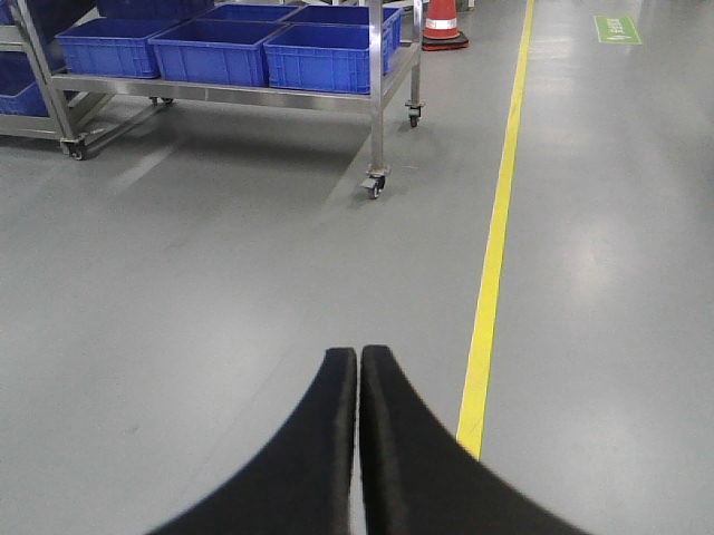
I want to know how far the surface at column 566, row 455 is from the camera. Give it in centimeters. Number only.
123.4
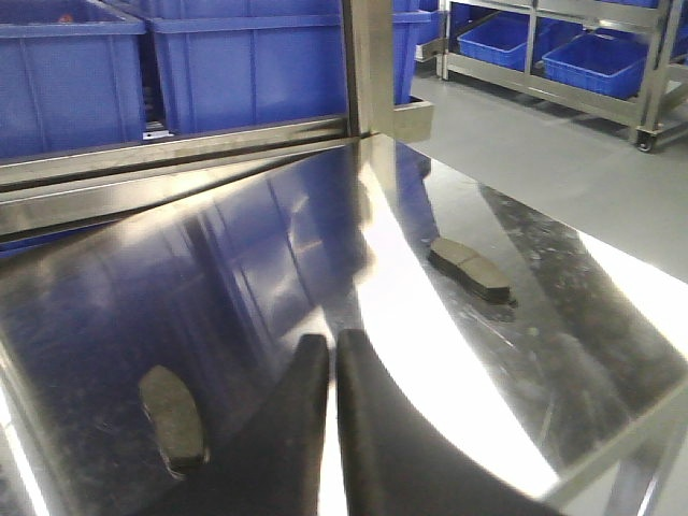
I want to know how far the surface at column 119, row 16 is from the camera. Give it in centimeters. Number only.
74.1
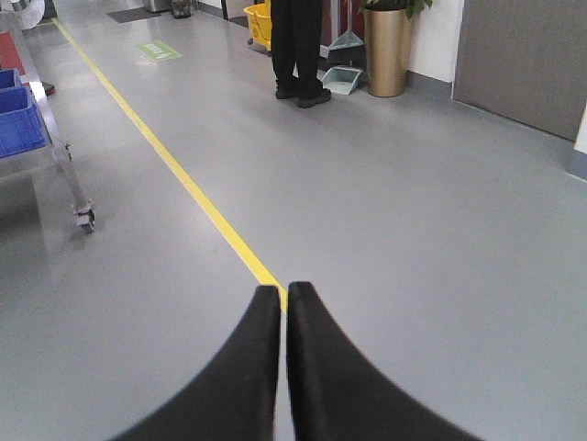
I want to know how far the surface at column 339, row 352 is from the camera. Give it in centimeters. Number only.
8.3
